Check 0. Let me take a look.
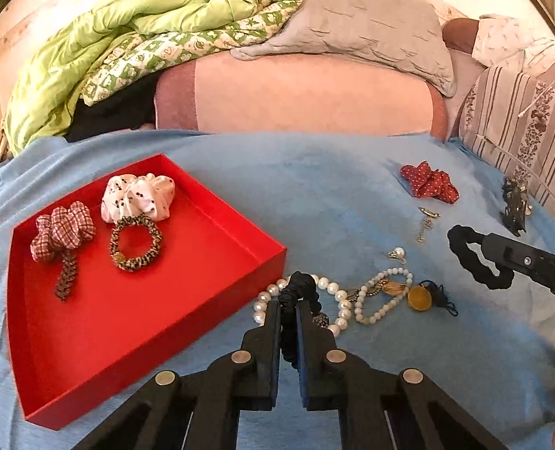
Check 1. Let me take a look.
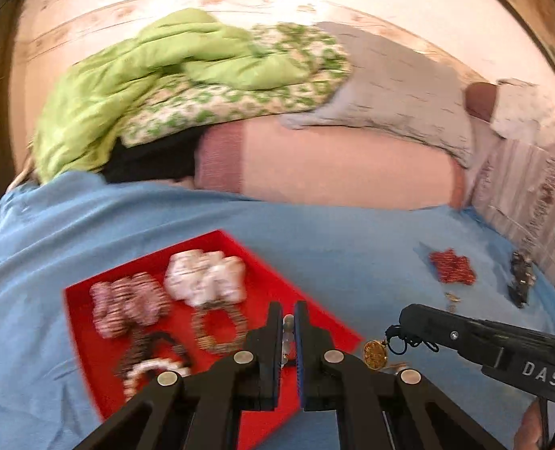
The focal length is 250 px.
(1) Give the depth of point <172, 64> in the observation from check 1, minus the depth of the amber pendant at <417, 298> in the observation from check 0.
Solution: 271 mm
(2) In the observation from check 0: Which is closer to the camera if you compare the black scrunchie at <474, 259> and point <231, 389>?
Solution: point <231, 389>
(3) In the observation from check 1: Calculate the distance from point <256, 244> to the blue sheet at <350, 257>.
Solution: 153 mm
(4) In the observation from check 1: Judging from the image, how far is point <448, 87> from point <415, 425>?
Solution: 943 mm
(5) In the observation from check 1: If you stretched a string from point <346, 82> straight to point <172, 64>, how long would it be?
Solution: 414 mm
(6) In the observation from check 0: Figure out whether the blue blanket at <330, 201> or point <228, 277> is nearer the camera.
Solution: point <228, 277>
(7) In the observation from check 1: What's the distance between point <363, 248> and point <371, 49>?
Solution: 560 mm
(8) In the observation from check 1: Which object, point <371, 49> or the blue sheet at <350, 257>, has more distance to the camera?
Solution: point <371, 49>
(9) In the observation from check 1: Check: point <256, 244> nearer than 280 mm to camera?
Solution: no
